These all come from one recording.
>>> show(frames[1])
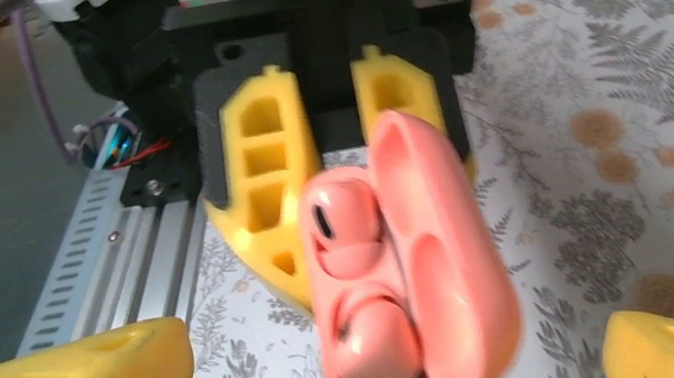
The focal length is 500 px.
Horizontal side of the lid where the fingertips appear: left
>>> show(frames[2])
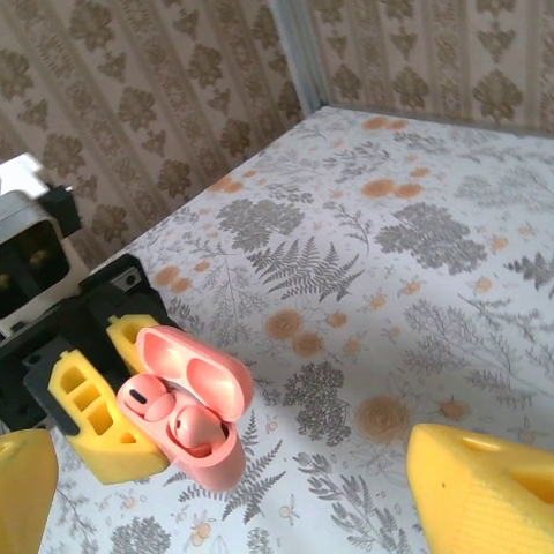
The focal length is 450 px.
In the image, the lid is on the left.
